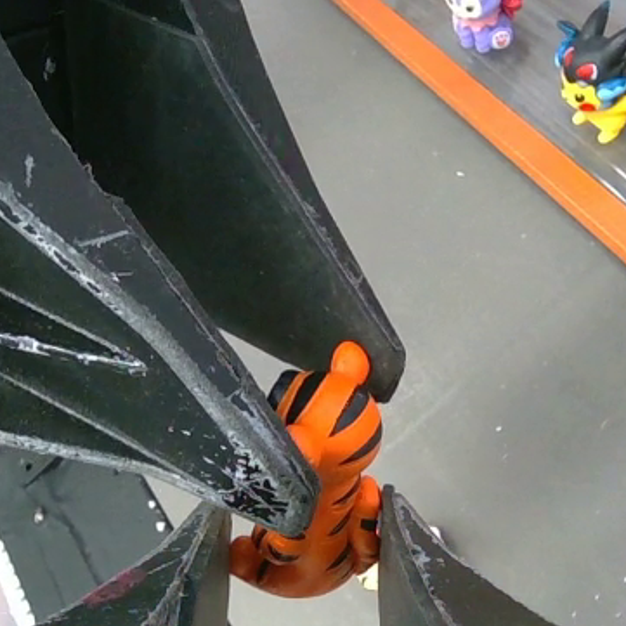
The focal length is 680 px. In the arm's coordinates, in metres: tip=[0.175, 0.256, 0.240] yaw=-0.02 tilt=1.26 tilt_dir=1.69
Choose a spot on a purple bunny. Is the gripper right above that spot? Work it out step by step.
Purple bunny: pixel (486, 23)
Spot straight below the gripper: (308, 507)
Offset right in the picture: about 0.037 m
Offset up in the picture: about 0.333 m
Picture right, in the arm's axes = (cos(yaw), sin(yaw)) = (cos(-0.02), sin(-0.02)) = (1.000, -0.020)
Picture up, in the arm's axes = (-sin(yaw), cos(yaw)) = (0.020, 1.000)
Move = offset right * picture right + offset up * picture up = 0.037 * (1.000, -0.020) + 0.333 * (0.020, 1.000) = (0.044, 0.332) m
Target = tip + move = (0.175, 0.256) + (0.044, 0.332) = (0.219, 0.588) m
Distance to move = sqrt(0.044^2 + 0.332^2) = 0.335 m
Lined up (within 0.02 m)? 0.335 >= 0.02, so no
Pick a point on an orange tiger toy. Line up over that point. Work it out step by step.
Orange tiger toy: pixel (328, 410)
Spot straight below the gripper: (308, 507)
Offset right in the picture: about 0.017 m
Offset up in the picture: about 0.010 m
Picture right, in the arm's axes = (cos(yaw), sin(yaw)) = (cos(-0.02), sin(-0.02)) = (1.000, -0.020)
Picture up, in the arm's axes = (-sin(yaw), cos(yaw)) = (0.020, 1.000)
Move = offset right * picture right + offset up * picture up = 0.017 * (1.000, -0.020) + 0.010 * (0.020, 1.000) = (0.017, 0.010) m
Target = tip + move = (0.175, 0.256) + (0.017, 0.010) = (0.192, 0.266) m
Distance to move = sqrt(0.017^2 + 0.010^2) = 0.01972 m
Lined up before the move (within 0.02 m)? 0.01972 < 0.02, so yes
